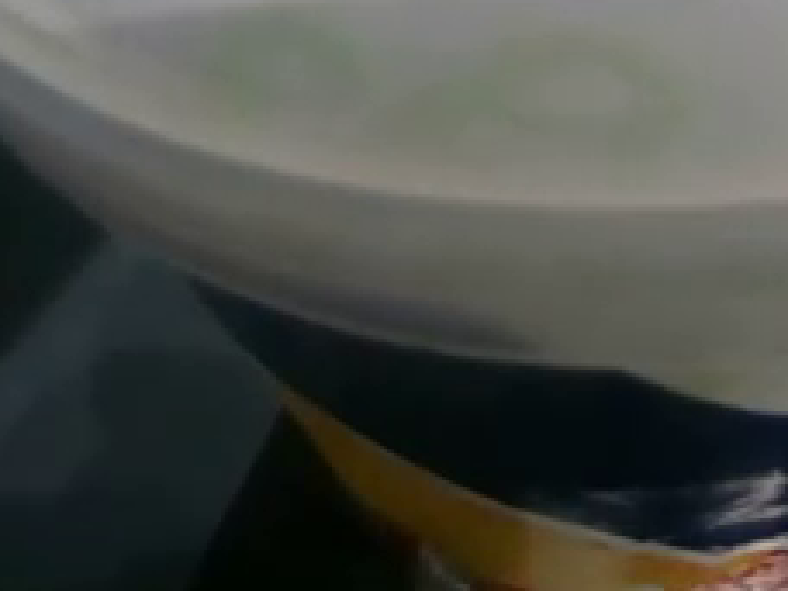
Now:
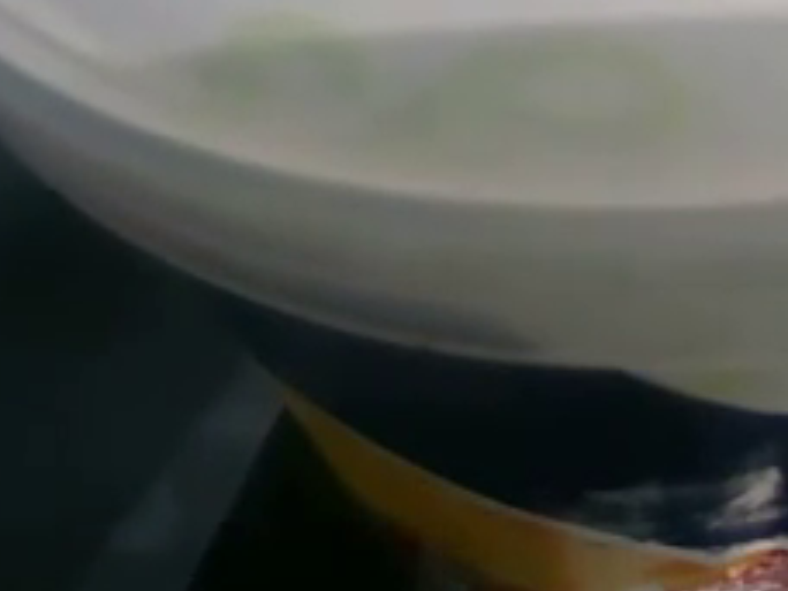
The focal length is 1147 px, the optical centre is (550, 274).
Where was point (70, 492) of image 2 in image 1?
out of view
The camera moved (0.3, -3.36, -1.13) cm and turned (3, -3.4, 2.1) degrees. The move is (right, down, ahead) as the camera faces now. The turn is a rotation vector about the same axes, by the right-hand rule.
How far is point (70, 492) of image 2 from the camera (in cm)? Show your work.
In image 1: out of view, so can't triangulate
Estimated depth ≈ 29.1 cm
